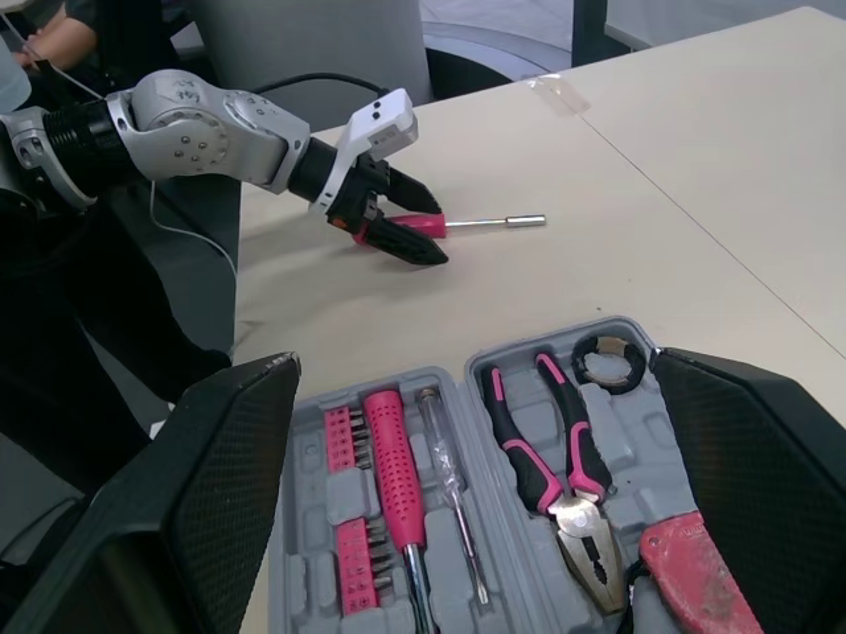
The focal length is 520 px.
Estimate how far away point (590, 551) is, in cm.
24.7
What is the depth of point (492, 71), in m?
0.912
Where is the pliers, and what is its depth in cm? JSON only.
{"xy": [586, 540], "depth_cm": 25.0}
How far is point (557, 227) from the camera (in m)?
0.449
